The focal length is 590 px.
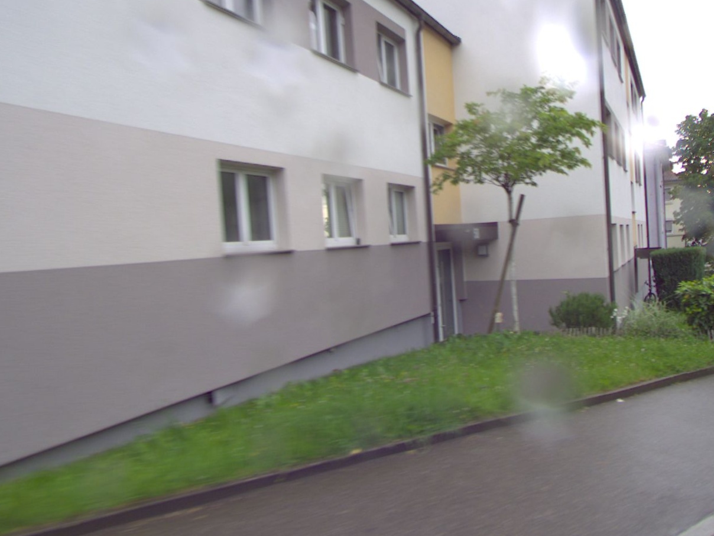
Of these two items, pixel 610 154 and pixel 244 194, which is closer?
pixel 244 194

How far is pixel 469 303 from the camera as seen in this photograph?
45.9ft

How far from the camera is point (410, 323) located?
11412mm

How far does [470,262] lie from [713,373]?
6659 mm

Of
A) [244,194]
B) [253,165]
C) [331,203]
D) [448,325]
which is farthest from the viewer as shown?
[448,325]

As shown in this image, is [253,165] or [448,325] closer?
[253,165]

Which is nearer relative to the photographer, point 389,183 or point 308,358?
point 308,358

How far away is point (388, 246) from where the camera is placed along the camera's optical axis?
10375 millimetres

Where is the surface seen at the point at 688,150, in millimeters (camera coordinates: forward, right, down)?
(40230, 23672, -8071)

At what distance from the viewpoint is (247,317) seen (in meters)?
7.08

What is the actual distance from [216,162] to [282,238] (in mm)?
1585

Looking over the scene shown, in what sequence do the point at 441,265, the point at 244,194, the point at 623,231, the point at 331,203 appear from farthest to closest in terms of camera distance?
1. the point at 623,231
2. the point at 441,265
3. the point at 331,203
4. the point at 244,194

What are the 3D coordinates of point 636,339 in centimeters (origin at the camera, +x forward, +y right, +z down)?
(859, 423, 104)

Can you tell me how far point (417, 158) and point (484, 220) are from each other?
285 centimetres

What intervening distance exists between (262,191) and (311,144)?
0.97 meters

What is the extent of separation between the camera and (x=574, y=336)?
890 cm

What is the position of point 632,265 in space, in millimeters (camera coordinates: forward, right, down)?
(17737, 8612, -55)

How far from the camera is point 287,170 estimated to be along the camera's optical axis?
793 cm

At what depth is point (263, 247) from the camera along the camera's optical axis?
7714 mm

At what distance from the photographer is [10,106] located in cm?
482

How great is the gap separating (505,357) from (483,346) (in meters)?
0.64

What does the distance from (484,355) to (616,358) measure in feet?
5.93

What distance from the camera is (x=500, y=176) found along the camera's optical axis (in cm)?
949
